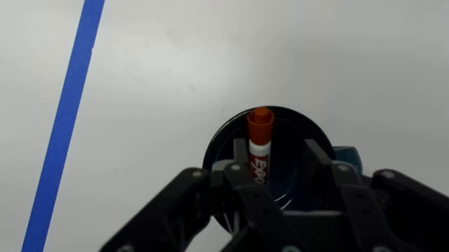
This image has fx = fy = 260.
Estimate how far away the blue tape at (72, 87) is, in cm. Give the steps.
True span ≈ 2.3 cm
Opposite edges: (53, 123), (73, 128)
Apparent span = √((73 − 53)² + (128 − 123)²) = 21 px
Depth = focal length × true span / apparent span = 260 × 2.3 / 21 = 28.5 cm
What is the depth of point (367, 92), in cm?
28.3
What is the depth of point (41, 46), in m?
0.299
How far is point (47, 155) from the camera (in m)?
0.288
